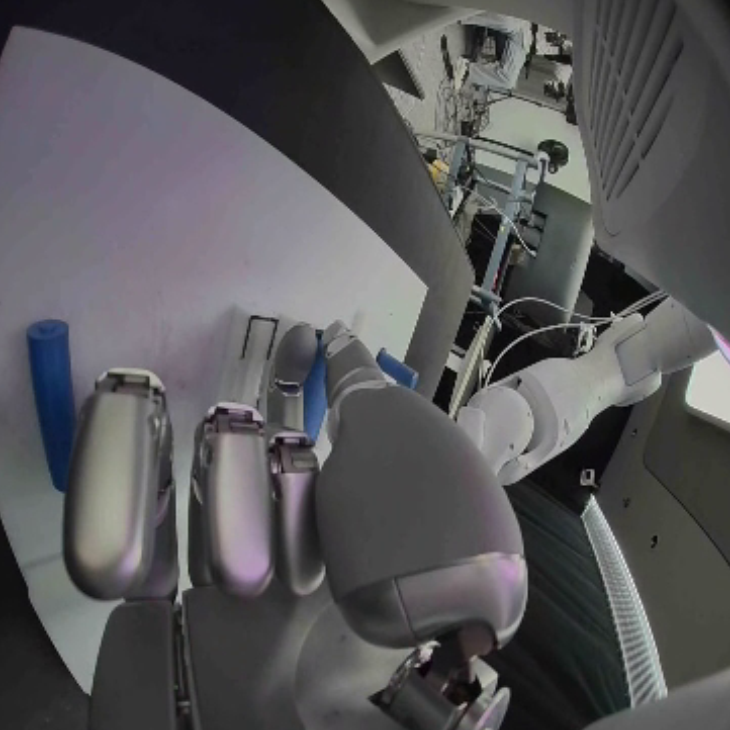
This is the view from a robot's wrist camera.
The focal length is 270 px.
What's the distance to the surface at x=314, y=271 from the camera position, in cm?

15.9 centimetres.

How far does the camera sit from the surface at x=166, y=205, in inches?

3.0 inches.

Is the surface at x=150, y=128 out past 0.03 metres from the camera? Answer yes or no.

Yes.

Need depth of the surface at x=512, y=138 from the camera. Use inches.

97.6 inches.

